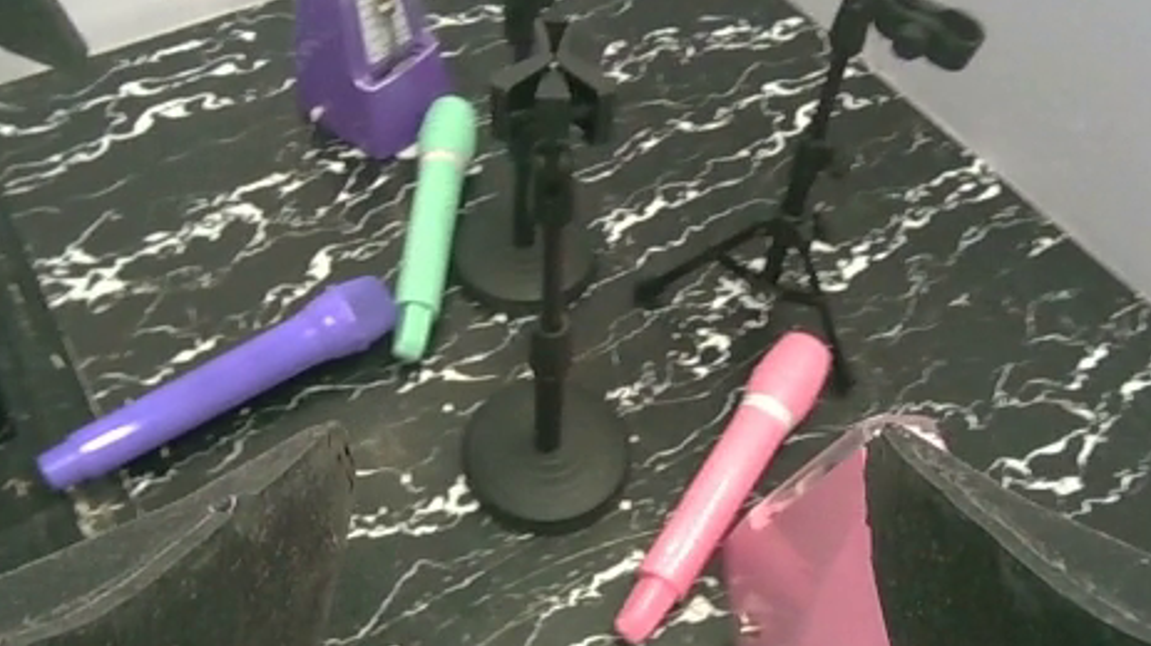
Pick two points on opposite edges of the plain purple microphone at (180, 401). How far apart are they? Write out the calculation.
True span ≈ 23.3 cm
Opposite edges: (41, 471), (390, 297)
Span in pixels = sqrt((390 - 41)^2 + (471 - 297)^2) = 390 px
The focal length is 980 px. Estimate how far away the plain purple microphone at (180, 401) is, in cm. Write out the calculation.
Depth = focal length * true span / span in pixels = 980 * 23.3 / 390 = 58.5 cm
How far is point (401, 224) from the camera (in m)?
0.748
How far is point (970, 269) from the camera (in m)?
0.761
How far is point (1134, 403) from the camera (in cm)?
69.5
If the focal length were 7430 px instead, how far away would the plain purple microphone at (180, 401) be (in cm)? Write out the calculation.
Depth = focal length * true span / span in pixels = 7430 * 23.3 / 390 = 443.9 cm
